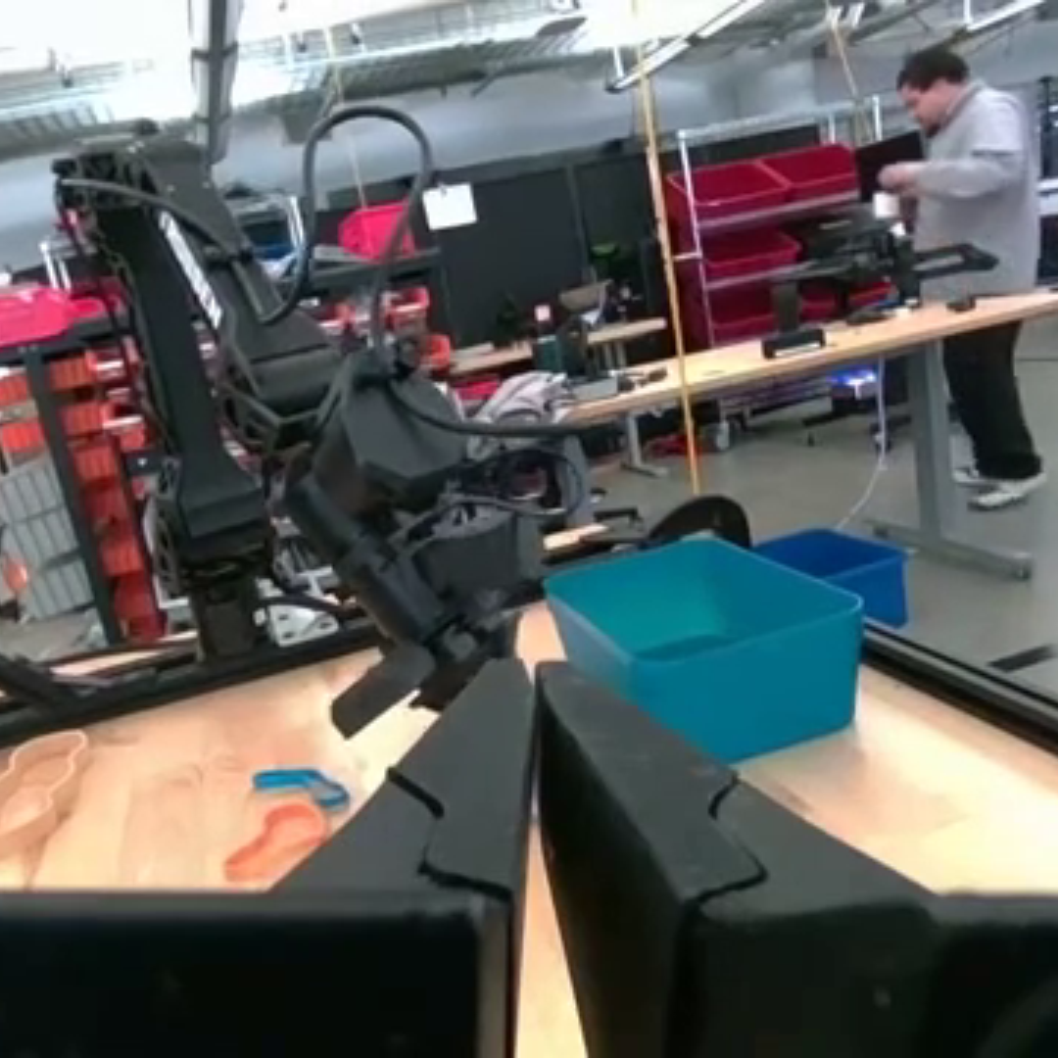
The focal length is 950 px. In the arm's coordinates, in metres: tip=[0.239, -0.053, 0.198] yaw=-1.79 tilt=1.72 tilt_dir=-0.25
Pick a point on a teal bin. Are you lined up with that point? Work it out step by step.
Teal bin: pixel (768, 645)
Spot straight below the gripper: below the picture
Error right in the picture ≈ 0.131 m
Error up in the picture ≈ 0.355 m
Picture right, in the arm's axes = (cos(yaw), sin(yaw)) = (cos(-1.79), sin(-1.79)) = (-0.217, -0.976)
Picture up, in the arm's axes = (-sin(yaw), cos(yaw)) = (0.976, -0.217)
Move = error right × picture right + error up × picture up = 0.131 × (-0.217, -0.976) + 0.355 × (0.976, -0.217) = (0.318, -0.205) m
Goal = tip + move = (0.239, -0.053) + (0.318, -0.205) = (0.557, -0.258) m
Length of the move = √(0.318² + (-0.205)²) = 0.378 m
Lined up (within 0.02 m)? 0.378 ≥ 0.02, so no
